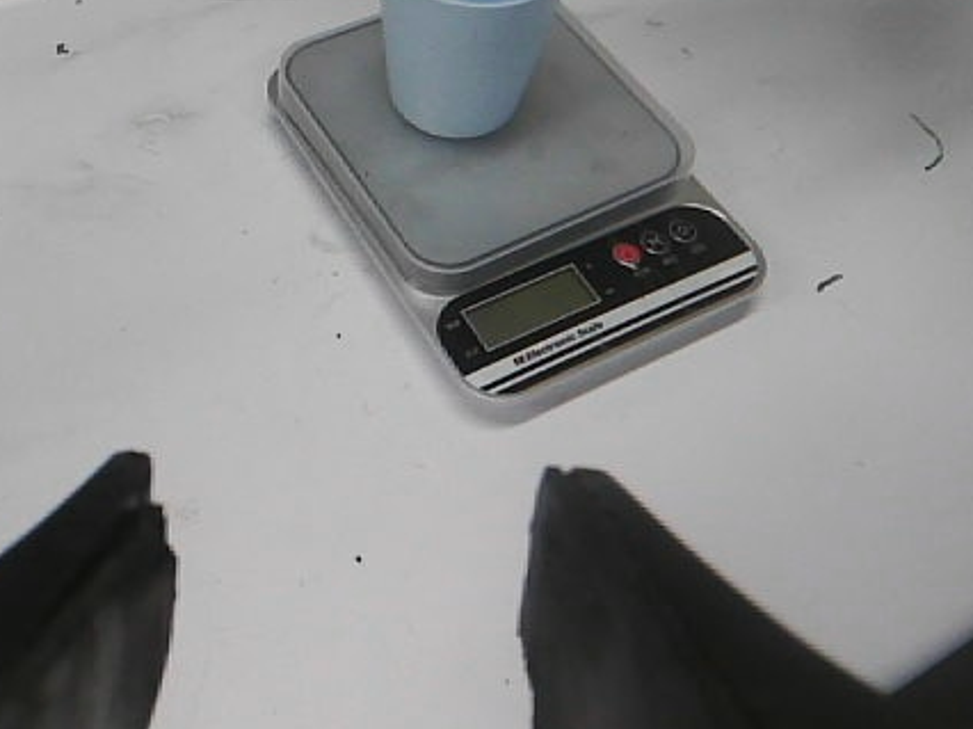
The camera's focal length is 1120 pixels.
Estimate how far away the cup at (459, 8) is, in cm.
41.8
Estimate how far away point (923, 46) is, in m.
0.580
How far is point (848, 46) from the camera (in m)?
0.578
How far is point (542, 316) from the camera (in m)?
0.444
